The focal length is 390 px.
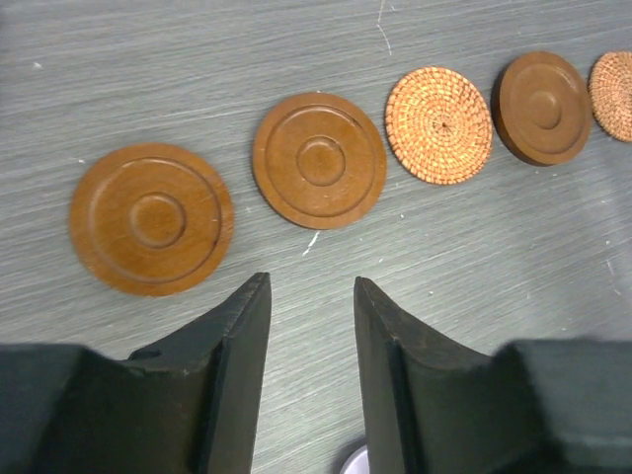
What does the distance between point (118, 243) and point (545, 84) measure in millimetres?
401

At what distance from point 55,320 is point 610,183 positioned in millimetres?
510

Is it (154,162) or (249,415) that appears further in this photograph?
(154,162)

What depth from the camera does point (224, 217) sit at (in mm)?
282

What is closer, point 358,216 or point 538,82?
point 358,216

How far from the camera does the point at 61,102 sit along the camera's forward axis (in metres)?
0.268

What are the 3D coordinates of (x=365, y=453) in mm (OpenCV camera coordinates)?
(39, 167, 298)

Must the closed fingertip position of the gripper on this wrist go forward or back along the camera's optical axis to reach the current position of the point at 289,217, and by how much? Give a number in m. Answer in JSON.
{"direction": "forward", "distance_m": 0.144}

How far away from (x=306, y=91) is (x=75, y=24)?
0.568 ft

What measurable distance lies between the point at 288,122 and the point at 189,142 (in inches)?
3.03

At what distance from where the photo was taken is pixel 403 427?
67 mm

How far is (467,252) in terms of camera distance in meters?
0.344

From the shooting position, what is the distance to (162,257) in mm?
271

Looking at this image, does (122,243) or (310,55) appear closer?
(122,243)

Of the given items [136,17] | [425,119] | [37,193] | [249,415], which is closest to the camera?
[249,415]

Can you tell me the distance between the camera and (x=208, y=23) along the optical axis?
0.980 feet

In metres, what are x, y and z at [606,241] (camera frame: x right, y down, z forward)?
(0.294, 0.003, 0.387)

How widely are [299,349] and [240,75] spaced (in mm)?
219

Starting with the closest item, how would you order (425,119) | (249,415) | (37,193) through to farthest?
1. (249,415)
2. (37,193)
3. (425,119)

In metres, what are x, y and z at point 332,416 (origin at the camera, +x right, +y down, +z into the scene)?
(0.013, 0.140, 0.303)

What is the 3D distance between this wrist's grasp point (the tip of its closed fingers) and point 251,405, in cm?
5.3

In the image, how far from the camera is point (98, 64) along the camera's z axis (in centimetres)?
27.6

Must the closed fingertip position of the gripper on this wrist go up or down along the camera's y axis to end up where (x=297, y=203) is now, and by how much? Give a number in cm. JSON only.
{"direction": "up", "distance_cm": 4.3}

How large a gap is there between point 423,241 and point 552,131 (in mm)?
174

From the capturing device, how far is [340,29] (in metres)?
0.327

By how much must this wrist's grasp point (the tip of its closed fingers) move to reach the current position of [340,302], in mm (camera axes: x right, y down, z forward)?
(21, 35, 161)

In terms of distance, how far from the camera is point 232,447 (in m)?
0.086
